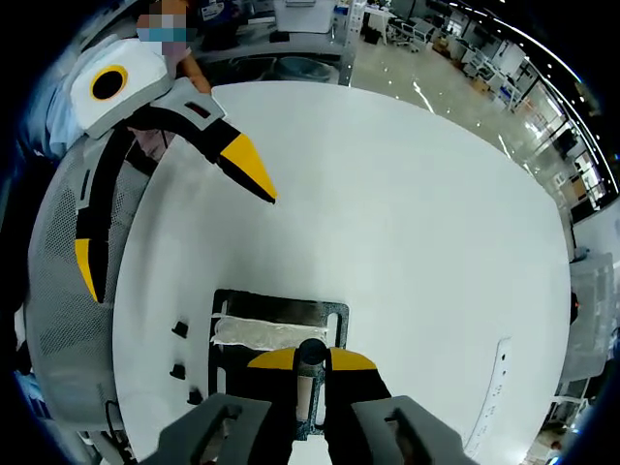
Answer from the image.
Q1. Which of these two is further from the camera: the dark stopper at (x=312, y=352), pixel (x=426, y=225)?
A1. pixel (x=426, y=225)

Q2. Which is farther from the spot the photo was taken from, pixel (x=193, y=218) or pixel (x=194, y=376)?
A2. pixel (x=193, y=218)

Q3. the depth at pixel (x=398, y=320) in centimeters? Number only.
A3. 19.8

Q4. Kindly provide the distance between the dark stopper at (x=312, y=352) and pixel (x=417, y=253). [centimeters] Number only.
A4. 17.1

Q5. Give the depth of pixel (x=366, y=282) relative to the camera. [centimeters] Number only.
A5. 20.7

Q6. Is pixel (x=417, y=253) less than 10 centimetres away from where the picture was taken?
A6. no

